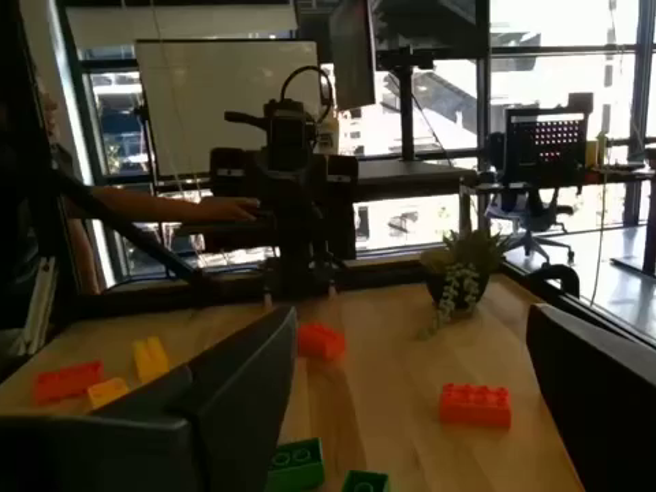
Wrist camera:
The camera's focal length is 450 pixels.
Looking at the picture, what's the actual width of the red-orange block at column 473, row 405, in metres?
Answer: 0.034 m
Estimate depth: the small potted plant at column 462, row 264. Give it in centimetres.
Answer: 63.5 cm
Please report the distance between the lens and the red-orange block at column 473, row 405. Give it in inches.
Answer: 15.8 in
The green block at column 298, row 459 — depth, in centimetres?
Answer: 34.3 cm
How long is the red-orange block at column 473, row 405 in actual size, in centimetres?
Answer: 6.3 cm
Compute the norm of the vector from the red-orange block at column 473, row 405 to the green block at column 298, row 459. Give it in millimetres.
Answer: 161 mm
